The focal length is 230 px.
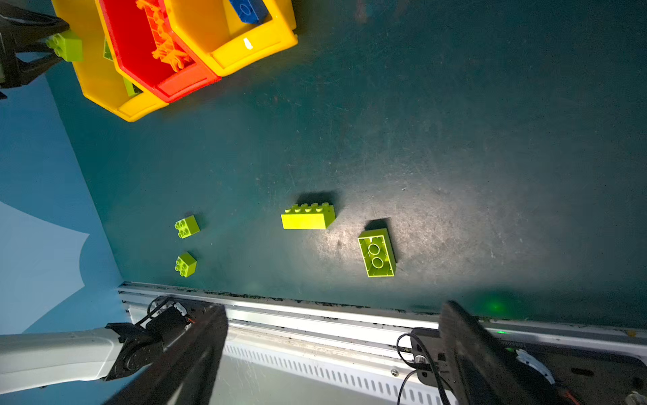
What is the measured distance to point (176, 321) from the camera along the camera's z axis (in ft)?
1.55

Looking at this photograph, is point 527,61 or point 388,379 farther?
point 388,379

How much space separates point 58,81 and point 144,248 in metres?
0.44

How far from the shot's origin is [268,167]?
332 mm

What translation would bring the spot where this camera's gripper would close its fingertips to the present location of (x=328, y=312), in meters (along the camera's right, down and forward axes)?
(0.006, 0.125, 0.246)

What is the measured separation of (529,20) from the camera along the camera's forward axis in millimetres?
184

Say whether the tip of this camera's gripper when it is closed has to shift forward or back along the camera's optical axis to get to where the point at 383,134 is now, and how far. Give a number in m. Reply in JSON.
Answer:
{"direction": "forward", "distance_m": 0.158}

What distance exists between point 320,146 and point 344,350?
286mm

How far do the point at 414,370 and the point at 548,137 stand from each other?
0.959 ft

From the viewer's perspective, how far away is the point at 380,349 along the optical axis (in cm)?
31.7

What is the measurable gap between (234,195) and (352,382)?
333mm

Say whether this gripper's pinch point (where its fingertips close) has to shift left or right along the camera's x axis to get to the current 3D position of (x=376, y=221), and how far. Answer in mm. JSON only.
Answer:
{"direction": "right", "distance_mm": 64}

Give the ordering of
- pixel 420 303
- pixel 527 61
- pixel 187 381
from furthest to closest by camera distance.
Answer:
pixel 420 303
pixel 527 61
pixel 187 381

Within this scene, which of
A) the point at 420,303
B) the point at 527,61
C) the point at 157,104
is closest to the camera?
the point at 527,61

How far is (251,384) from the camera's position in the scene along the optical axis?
18.63 inches

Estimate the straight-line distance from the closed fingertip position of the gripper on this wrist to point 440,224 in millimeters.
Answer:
199

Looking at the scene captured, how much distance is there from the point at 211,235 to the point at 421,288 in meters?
0.36

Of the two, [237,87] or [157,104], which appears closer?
[237,87]

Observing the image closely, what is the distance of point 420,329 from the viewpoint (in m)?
0.28

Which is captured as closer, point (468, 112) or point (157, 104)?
point (468, 112)

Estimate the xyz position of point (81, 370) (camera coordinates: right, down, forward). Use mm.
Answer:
(-363, 257, 340)

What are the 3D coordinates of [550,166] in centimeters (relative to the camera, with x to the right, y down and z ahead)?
(19.8, -1.6, 19.9)

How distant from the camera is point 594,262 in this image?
0.20m

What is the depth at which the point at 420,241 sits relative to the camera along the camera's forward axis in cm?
26.1

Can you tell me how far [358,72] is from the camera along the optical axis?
9.83 inches

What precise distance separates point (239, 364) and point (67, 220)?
0.57 metres

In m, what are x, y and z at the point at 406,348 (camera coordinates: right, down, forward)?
(0.107, 0.198, 0.297)
